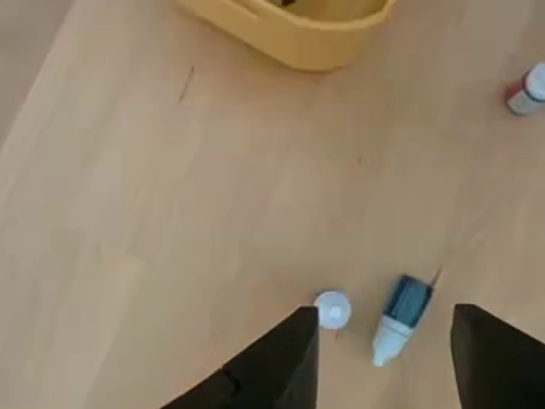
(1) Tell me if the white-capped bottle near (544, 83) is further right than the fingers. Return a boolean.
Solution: true
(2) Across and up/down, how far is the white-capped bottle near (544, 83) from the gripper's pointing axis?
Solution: right: 0.100 metres / up: 0.043 metres
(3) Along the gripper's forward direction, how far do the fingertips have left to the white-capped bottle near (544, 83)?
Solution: roughly 0.168 metres
